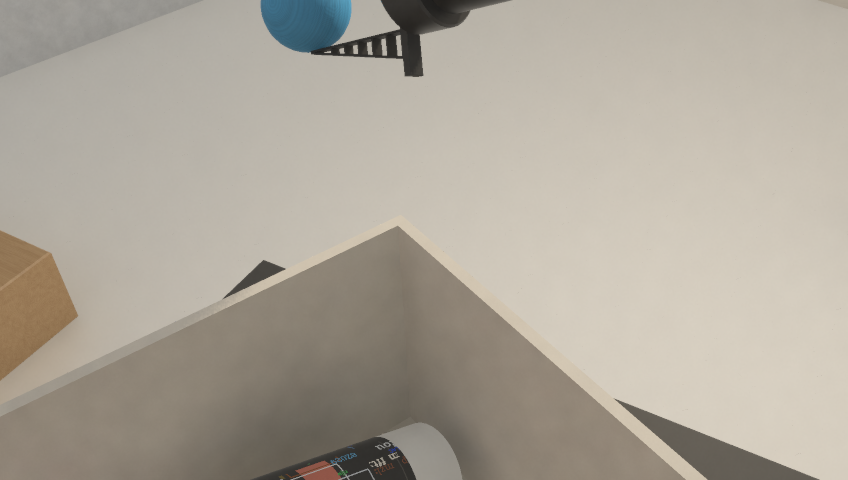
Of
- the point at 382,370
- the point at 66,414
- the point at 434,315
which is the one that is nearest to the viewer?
the point at 66,414

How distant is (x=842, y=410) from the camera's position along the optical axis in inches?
68.03

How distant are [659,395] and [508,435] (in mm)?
1292

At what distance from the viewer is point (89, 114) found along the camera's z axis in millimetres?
2710

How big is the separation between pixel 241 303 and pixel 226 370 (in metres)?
0.055

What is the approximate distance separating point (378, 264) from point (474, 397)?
0.118 metres

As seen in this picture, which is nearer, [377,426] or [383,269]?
[383,269]

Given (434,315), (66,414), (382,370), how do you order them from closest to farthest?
(66,414)
(434,315)
(382,370)

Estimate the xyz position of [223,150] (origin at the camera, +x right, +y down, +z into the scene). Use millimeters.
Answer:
(-611, -273, 2528)

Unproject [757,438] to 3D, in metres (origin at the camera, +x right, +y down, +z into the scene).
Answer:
(0.677, 0.403, 1.682)

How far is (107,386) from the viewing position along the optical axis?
501 millimetres

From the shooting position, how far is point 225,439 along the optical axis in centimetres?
59.2

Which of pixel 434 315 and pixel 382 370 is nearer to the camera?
pixel 434 315

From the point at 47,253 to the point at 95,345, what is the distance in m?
0.240

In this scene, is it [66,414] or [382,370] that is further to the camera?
[382,370]

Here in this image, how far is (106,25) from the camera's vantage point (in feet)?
10.199

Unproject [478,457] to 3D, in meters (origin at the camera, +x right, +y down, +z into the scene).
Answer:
(0.042, 0.167, 0.635)

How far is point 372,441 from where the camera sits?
603mm

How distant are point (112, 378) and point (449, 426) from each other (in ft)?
0.884

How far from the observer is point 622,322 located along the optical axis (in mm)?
1936

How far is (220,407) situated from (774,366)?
1.556 meters

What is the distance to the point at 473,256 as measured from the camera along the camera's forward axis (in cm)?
212.7

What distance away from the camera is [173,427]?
55.4 cm
